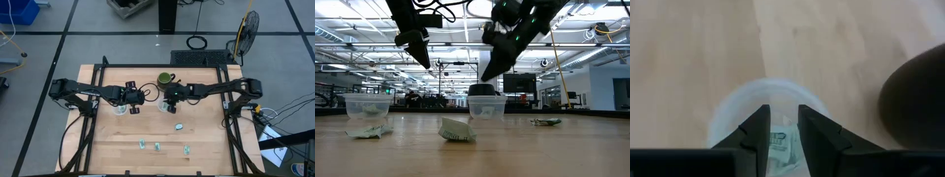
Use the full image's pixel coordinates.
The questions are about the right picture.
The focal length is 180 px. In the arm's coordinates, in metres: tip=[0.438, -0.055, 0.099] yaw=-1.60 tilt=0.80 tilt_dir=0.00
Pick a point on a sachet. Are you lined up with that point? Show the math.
Sachet: at (780, 140)
Going straight down, the gripper lands at: (778, 135)
Gap right in the image ~ 0.001 m
Gap up in the image ~ -0.005 m
Image right, in the arm's axes = (cos(yaw), sin(yaw)) = (cos(-1.60), sin(-1.60)) = (-0.029, -1.000)
Image up, in the arm's axes = (-sin(yaw), cos(yaw)) = (1.000, -0.029)
Move = gap right * image right + gap up * image up = 0.001 * (-0.029, -1.000) + (-0.005) * (1.000, -0.029) = (-0.005, -0.001) m
New position = tip + move = (0.438, -0.055) + (-0.005, -0.001) = (0.433, -0.056) m
Length of the move = sqrt((-0.005)**2 + (-0.001)**2) = 0.005 m
Lined up (within 0.02 m)? 0.005 < 0.02, so yes
